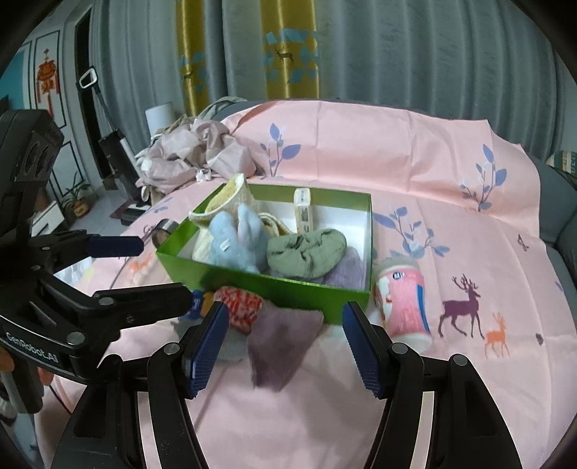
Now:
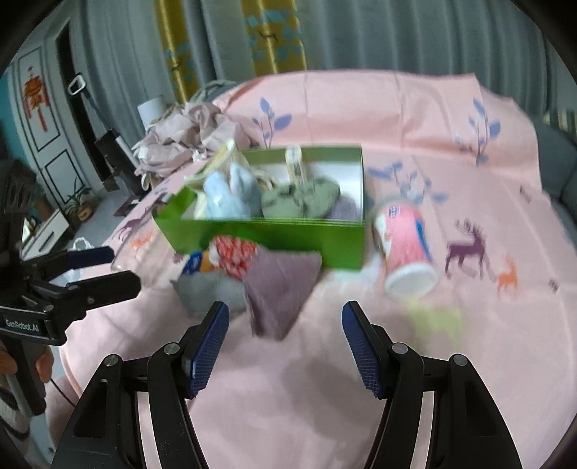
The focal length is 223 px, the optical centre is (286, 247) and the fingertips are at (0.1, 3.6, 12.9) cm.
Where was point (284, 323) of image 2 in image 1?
[284, 375]
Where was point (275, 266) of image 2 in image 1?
[278, 322]
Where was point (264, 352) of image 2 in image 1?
[264, 401]
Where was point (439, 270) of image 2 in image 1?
[433, 330]
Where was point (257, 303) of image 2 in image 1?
[259, 356]
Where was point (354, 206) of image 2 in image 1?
[358, 260]
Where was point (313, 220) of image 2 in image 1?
[319, 283]
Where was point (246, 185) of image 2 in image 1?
[253, 233]
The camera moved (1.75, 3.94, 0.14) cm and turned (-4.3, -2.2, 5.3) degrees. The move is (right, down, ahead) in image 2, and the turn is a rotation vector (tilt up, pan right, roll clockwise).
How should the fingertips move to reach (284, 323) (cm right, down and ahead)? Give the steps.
Same point in image 1: (284, 375)
Lens distortion: too large to triangulate
Depth ≈ 19.7 cm
Right of the camera ≈ -0.1 cm
Down from the camera ≈ 7.0 cm
From the fingertips = (right, down, depth) - fingertips = (-0.1, 7.0, 19.7) - (0.1, 3.6, 12.9) = (-0.2, 3.4, 6.8) cm
Between the fingers? no
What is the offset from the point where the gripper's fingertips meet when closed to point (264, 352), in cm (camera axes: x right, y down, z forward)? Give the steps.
Same point in image 1: (264, 401)
Lens distortion: too large to triangulate
Depth ≈ 18.9 cm
Right of the camera ≈ -2.0 cm
Down from the camera ≈ 9.7 cm
From the fingertips = (right, down, depth) - fingertips = (-2.0, 9.7, 18.9) - (0.1, 3.6, 12.9) = (-2.1, 6.1, 6.0) cm
Between the fingers? no
